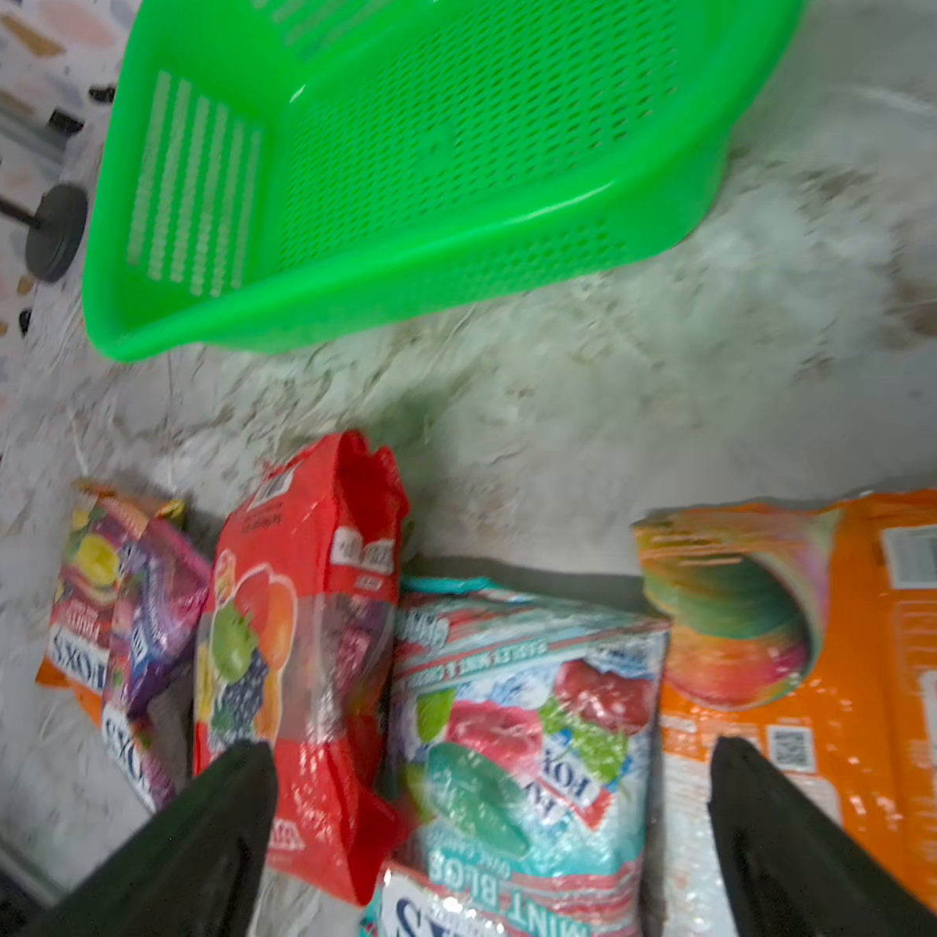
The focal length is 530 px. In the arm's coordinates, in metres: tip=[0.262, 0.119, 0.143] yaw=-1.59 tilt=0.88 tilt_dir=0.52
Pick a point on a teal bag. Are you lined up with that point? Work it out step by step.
Teal bag: at (525, 731)
Spot straight below the gripper: (657, 696)
Gap right in the image ≈ -0.047 m
Gap up in the image ≈ -0.014 m
Image right, in the arm's axes = (cos(yaw), sin(yaw)) = (cos(-1.59), sin(-1.59)) = (-0.019, -1.000)
Image up, in the arm's axes = (-sin(yaw), cos(yaw)) = (1.000, -0.019)
Move = gap right × image right + gap up × image up = -0.047 × (-0.019, -1.000) + (-0.014) × (1.000, -0.019) = (-0.013, 0.047) m
Goal = tip + move = (0.262, 0.119) + (-0.013, 0.047) = (0.249, 0.166) m
Distance to move = √((-0.013)² + 0.047²) = 0.049 m
Lined up (within 0.02 m)? 0.049 ≥ 0.02, so no
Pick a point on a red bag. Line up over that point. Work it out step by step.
Red bag: at (304, 616)
Spot straight below the gripper: (657, 696)
Gap right in the image ≈ -0.124 m
Gap up in the image ≈ 0.024 m
Image right, in the arm's axes = (cos(yaw), sin(yaw)) = (cos(-1.59), sin(-1.59)) = (-0.019, -1.000)
Image up, in the arm's axes = (-sin(yaw), cos(yaw)) = (1.000, -0.019)
Move = gap right × image right + gap up × image up = -0.124 × (-0.019, -1.000) + 0.024 × (1.000, -0.019) = (0.026, 0.124) m
Goal = tip + move = (0.262, 0.119) + (0.026, 0.124) = (0.288, 0.243) m
Distance to move = √(0.026² + 0.124²) = 0.127 m
Lined up already (within 0.02 m)? 0.127 ≥ 0.02, so no
